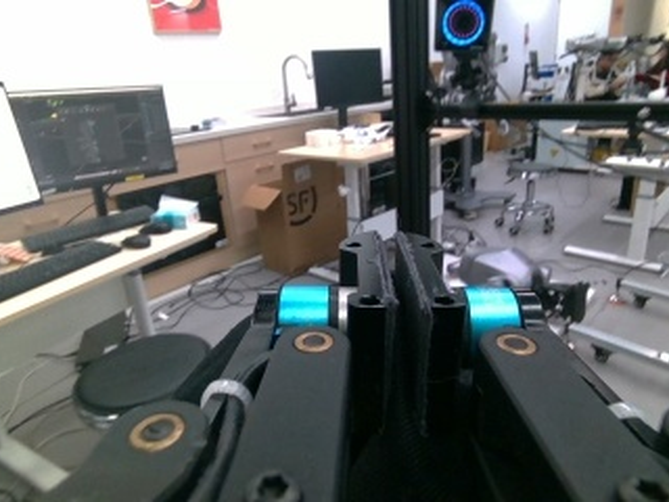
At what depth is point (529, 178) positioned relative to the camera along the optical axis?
311.7 cm

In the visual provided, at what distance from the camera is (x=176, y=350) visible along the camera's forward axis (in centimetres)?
113.3

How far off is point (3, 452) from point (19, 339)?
34.4 cm

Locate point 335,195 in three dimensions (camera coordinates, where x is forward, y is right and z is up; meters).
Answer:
(2.694, 0.009, 0.328)

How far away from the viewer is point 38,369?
6.370 ft

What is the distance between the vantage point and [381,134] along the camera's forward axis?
2.516 metres

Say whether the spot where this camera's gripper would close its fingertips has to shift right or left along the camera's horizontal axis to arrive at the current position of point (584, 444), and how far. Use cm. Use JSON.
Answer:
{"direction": "right", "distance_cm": 1.7}

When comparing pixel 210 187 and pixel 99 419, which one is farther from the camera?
pixel 210 187

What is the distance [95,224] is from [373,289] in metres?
1.712

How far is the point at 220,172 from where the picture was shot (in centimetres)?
267.8

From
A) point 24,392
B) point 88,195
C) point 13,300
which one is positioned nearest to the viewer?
point 13,300

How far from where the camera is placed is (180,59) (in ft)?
9.609

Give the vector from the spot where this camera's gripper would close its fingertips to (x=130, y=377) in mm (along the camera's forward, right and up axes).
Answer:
(924, -475, -281)

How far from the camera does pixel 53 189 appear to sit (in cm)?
149.0

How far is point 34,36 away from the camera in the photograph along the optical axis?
7.821 feet

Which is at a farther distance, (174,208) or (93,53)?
(93,53)

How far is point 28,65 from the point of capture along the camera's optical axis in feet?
7.823

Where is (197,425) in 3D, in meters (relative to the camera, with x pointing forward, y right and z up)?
(0.056, -0.017, -0.022)

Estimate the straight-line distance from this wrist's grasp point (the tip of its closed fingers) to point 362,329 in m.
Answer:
0.034

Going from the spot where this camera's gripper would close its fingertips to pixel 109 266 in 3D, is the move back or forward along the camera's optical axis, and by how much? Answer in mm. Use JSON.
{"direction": "forward", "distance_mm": 1168}

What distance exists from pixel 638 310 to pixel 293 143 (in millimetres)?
2148

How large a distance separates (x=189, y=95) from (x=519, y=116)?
247.8 cm

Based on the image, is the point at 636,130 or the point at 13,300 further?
the point at 636,130

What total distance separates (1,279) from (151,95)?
0.811 m

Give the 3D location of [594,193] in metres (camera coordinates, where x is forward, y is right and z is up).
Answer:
(3.733, 2.179, 0.481)

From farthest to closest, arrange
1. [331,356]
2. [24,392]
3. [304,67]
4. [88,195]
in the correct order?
[304,67] → [88,195] → [24,392] → [331,356]

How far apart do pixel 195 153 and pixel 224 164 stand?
190 mm
